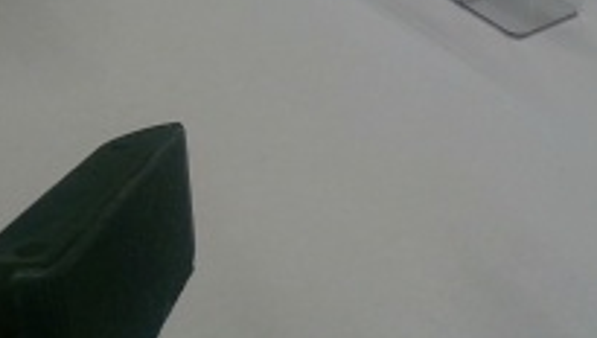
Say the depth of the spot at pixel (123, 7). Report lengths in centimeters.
Close to 33.9 cm.
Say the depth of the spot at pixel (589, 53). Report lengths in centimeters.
Close to 32.1 cm.
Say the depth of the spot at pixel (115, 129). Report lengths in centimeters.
Close to 26.6 cm.
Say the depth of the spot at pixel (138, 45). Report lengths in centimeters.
Close to 31.3 cm.
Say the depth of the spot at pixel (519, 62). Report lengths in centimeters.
Close to 31.3 cm.
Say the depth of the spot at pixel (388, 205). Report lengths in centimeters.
Close to 23.8 cm.
